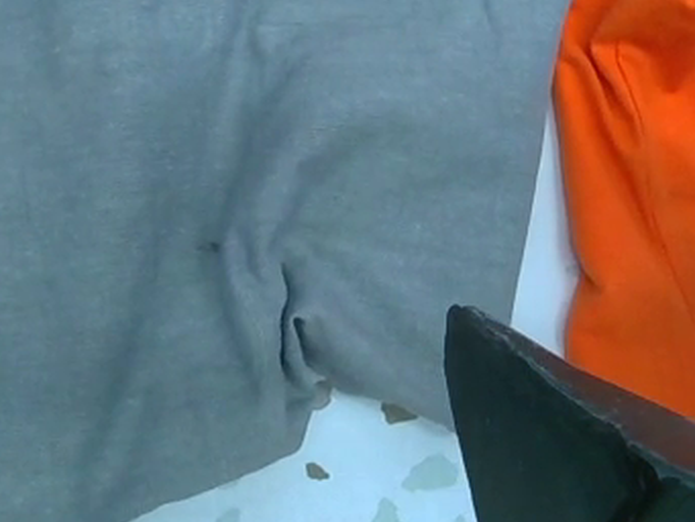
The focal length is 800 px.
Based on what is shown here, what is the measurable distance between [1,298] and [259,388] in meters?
0.083

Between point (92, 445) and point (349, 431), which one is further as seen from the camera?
point (349, 431)

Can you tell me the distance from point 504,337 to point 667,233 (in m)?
0.208

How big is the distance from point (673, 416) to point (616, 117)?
0.228 meters

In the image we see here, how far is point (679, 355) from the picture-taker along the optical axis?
0.312 metres

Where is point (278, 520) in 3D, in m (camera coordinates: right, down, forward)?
(-0.024, 0.086, 0.272)

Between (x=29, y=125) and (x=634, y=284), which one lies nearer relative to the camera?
(x=29, y=125)

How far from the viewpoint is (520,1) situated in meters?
0.296

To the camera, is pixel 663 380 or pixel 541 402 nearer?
pixel 541 402

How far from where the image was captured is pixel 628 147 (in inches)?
12.12

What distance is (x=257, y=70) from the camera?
0.878ft

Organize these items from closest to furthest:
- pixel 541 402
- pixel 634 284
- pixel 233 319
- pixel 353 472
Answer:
pixel 541 402, pixel 233 319, pixel 353 472, pixel 634 284

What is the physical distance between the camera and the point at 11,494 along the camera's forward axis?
0.732 ft

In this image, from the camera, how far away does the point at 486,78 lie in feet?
0.940

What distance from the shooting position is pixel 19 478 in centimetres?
22.3

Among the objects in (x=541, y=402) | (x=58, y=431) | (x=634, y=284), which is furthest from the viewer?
(x=634, y=284)

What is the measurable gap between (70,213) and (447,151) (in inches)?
5.02

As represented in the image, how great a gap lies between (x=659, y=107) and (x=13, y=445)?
10.39 inches

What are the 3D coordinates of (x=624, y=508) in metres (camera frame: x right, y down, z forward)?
(0.028, 0.025, 0.086)

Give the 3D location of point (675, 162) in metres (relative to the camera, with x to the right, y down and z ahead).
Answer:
(0.126, -0.039, 0.320)

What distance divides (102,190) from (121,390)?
0.204 feet

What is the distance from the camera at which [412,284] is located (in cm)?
27.6

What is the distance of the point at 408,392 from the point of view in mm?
270
